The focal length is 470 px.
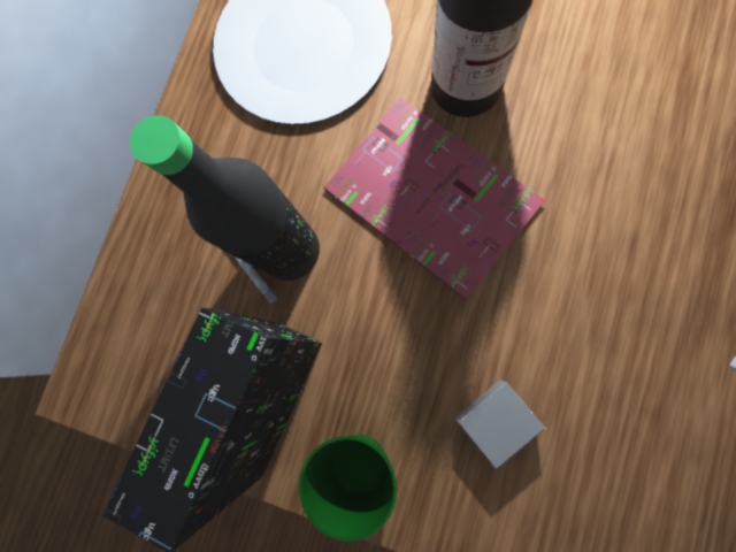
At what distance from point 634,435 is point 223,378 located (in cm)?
43.0

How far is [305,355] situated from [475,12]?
13.99 inches

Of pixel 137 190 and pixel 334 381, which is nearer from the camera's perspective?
pixel 334 381

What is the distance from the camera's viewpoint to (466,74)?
48.8 centimetres

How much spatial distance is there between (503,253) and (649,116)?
0.782 feet

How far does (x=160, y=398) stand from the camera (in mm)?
344

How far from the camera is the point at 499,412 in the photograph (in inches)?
18.86

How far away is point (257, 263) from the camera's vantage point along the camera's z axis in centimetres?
45.4

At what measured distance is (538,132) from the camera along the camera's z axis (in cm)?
56.3

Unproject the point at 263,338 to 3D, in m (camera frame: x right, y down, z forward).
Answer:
(-0.076, 0.046, 0.344)

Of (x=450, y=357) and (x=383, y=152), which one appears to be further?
(x=383, y=152)

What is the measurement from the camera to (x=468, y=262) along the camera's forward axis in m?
0.536

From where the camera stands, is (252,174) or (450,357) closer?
(252,174)

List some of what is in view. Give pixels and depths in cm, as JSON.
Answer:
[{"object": "block", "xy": [499, 423], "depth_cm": 47.7}, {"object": "book", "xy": [434, 197], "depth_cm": 55.2}, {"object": "cup", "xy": [347, 488], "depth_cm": 51.5}, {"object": "plate", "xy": [300, 54], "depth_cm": 60.5}]

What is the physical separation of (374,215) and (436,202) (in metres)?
0.074

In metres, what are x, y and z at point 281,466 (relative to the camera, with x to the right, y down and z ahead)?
(-0.098, 0.215, 0.529)

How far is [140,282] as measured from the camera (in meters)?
0.580

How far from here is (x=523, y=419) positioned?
0.476m
